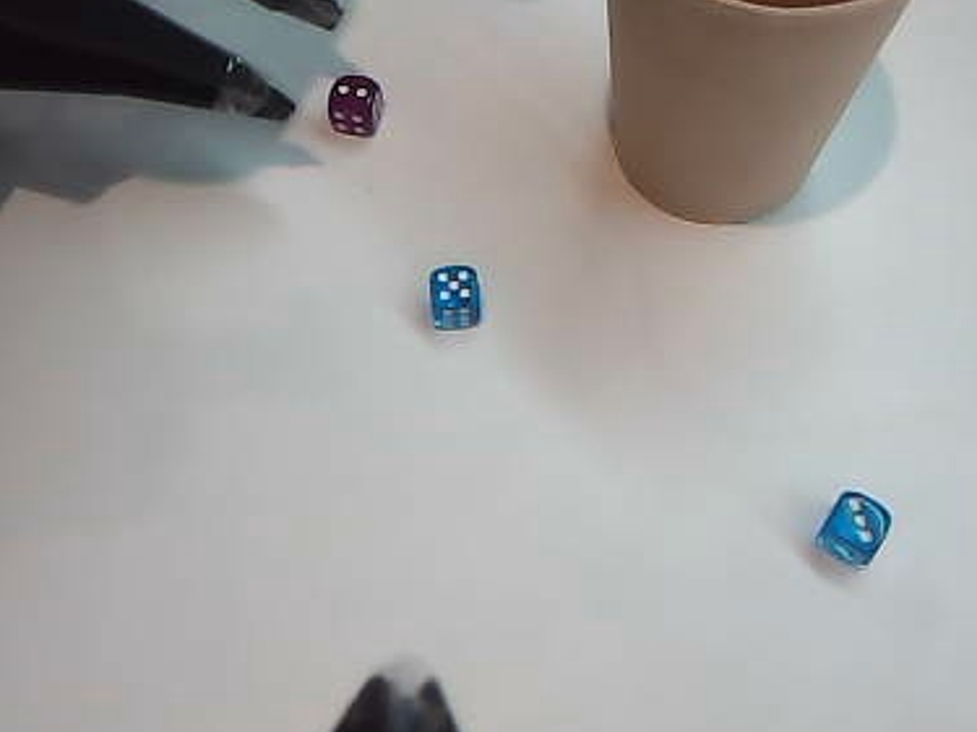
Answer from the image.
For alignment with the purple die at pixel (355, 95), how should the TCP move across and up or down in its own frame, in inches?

Left: 1.4 inches / down: 2.0 inches.

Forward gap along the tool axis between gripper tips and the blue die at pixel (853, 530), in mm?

~119 millimeters.

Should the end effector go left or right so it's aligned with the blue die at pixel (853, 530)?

Right.

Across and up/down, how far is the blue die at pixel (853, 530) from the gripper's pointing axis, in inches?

Right: 3.1 inches / down: 4.1 inches.

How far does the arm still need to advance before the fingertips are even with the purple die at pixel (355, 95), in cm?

~21.8 centimeters.

